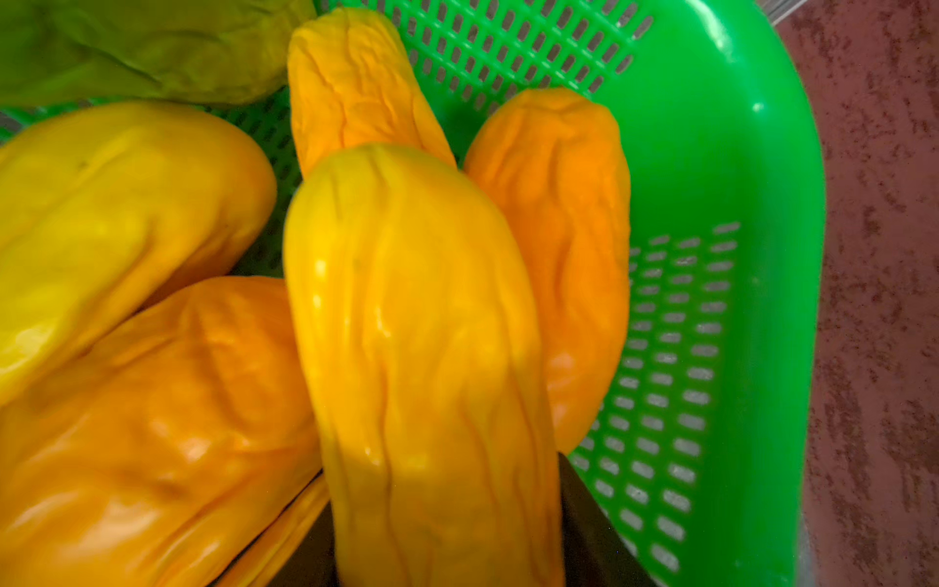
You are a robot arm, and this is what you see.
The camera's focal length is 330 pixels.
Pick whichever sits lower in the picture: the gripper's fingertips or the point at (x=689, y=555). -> the point at (x=689, y=555)
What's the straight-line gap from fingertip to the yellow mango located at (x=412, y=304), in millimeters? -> 58 millimeters
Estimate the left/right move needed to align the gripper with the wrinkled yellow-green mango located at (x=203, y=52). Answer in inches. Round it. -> left: 3 inches
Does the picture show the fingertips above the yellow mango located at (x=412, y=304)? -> no
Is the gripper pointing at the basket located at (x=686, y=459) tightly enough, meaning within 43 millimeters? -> no
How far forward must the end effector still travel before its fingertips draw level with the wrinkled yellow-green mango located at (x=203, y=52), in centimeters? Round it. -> 6 centimeters
